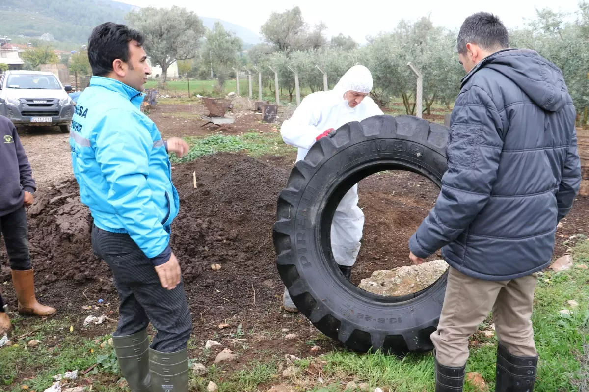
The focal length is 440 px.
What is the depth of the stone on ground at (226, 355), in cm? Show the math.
Endpoints: (214, 360), (236, 355)
Actual size ~ 15.4 cm
Apparent size = sqrt((236 - 214)**2 + (360 - 355)**2) = 23 px
Distance from the camera = focal length * actual size / apparent size = 440 * 15.4 / 23 = 294.6 cm
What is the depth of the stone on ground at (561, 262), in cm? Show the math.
Endpoints: (550, 268), (571, 256)
Actual size ~ 24.2 cm
Apparent size = sqrt((571 - 550)**2 + (268 - 256)**2) = 24 px
Distance from the camera = focal length * actual size / apparent size = 440 * 24.2 / 24 = 443.7 cm
